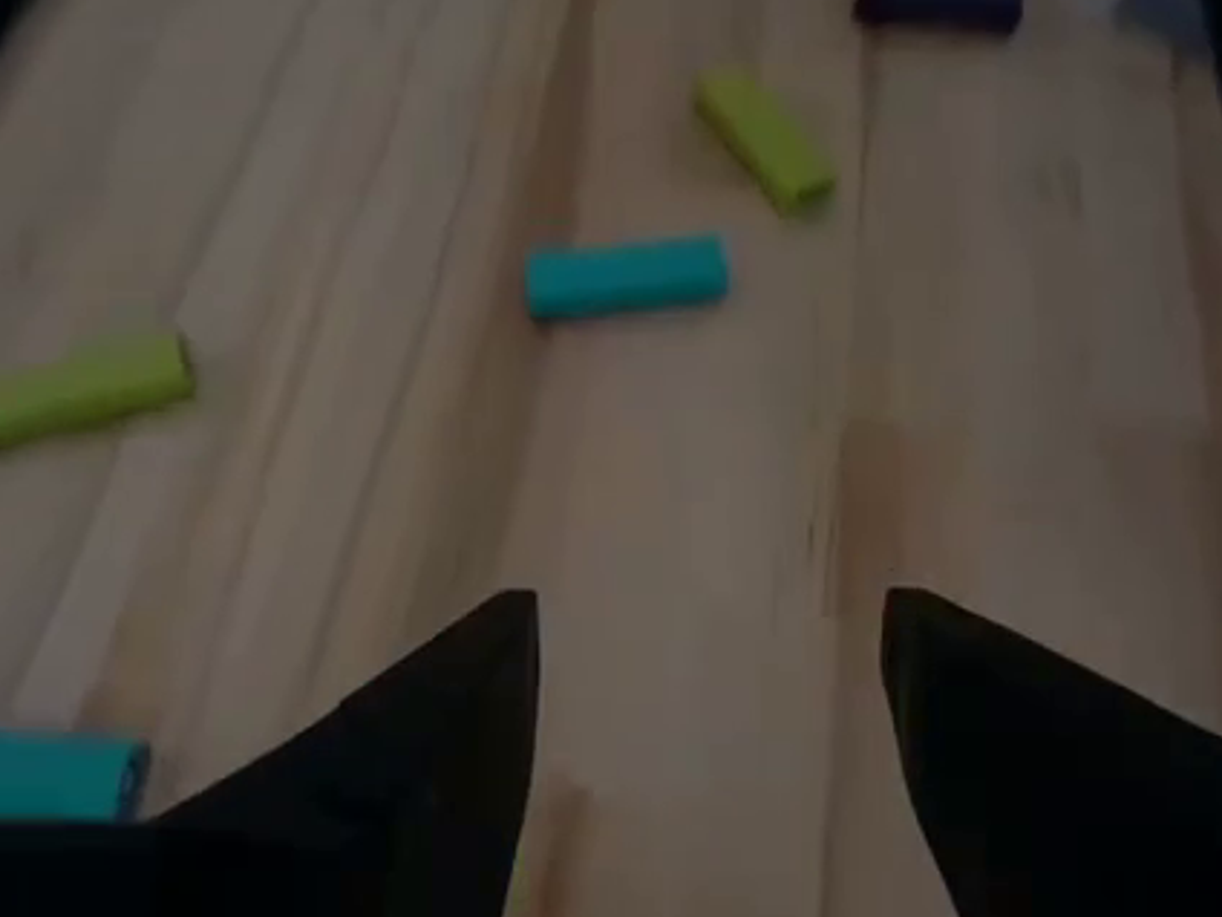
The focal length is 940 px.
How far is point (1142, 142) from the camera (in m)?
0.40
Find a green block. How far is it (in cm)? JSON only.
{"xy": [128, 376], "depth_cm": 32.7}
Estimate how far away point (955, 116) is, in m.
0.41
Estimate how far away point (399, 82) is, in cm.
41.3
